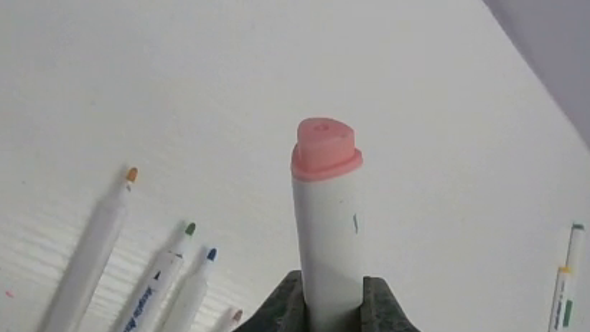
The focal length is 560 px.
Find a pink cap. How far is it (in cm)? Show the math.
Position in the image: (325, 154)
Endpoints: (293, 149), (358, 149)
Size in pixels = 358 − 293 = 65 px
Physical size ≈ 1.3 cm
Depth = focal length × physical size ÷ size in pixels = 560 × 1.3 ÷ 65 = 11.2 cm
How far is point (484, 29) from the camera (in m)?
0.50
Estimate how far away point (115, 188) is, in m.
0.27
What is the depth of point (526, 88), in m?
0.56
